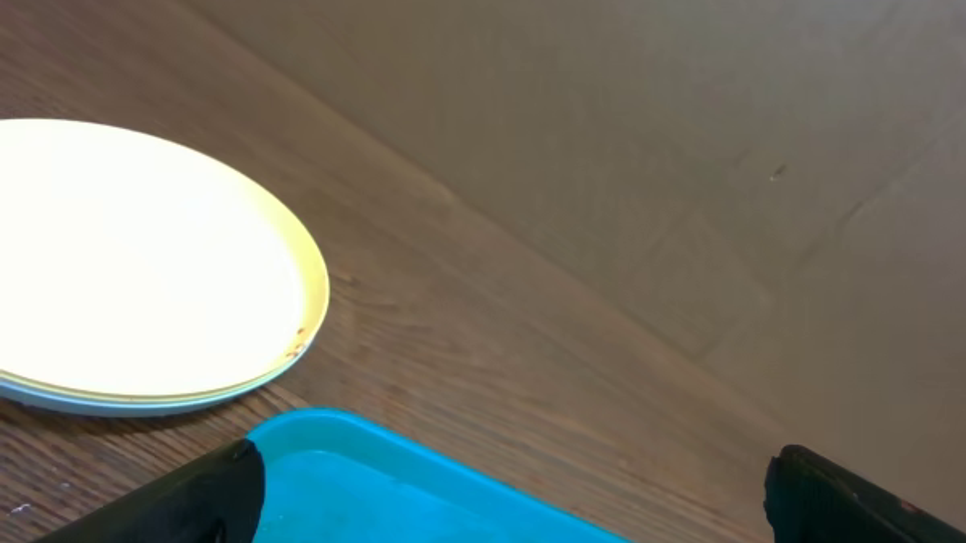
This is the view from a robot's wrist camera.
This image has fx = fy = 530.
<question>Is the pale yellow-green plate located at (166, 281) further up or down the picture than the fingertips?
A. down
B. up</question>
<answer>B.</answer>
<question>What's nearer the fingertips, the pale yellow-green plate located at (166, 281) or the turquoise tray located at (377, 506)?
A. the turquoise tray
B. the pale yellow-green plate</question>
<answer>A.</answer>
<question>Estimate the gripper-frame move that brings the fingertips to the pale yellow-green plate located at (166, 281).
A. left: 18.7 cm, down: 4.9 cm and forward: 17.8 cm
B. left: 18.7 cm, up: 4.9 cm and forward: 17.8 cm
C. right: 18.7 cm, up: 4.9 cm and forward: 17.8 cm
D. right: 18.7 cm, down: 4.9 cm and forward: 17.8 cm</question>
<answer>A.</answer>
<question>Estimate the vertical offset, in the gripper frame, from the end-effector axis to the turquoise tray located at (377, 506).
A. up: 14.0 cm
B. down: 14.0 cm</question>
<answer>B.</answer>
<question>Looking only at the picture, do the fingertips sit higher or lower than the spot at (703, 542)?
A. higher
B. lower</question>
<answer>A.</answer>
